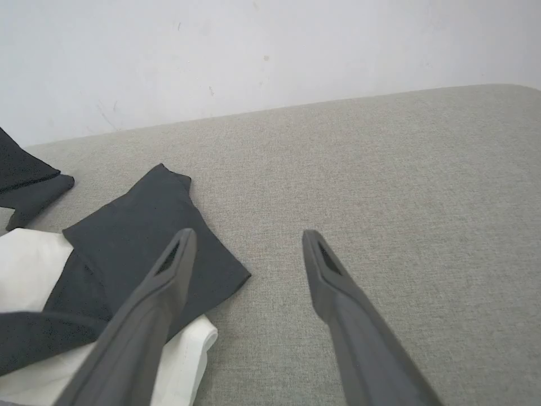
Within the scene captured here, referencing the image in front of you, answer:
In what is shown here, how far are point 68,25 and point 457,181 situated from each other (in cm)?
68.1

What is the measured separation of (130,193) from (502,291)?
33.5 cm

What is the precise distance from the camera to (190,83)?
0.58 m

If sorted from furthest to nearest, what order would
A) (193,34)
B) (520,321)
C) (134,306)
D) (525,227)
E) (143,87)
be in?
(143,87), (193,34), (525,227), (520,321), (134,306)

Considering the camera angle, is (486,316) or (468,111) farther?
(468,111)

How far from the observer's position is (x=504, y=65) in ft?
1.88

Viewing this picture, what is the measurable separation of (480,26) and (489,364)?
1.994 feet

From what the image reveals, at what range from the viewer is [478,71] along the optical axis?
58.1 centimetres

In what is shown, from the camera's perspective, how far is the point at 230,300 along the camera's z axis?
0.702 feet

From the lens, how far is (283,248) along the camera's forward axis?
0.24 m

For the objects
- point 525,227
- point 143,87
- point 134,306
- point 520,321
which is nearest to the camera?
point 134,306

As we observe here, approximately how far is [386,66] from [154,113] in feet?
1.66

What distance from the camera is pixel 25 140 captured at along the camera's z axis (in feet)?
2.16

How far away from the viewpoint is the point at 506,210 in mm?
251

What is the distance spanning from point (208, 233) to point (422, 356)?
0.18m

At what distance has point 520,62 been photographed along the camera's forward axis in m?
0.57

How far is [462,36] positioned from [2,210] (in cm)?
80.5

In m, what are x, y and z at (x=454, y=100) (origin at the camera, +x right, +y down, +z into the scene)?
(0.271, -0.152, 0.423)

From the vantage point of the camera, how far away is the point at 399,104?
425 millimetres

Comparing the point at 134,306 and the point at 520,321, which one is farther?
the point at 520,321

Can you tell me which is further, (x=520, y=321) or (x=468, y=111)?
(x=468, y=111)

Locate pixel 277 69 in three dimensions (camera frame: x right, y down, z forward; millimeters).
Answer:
(14, -272, 565)

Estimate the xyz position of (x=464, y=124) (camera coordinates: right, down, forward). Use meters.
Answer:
(0.242, -0.098, 0.359)
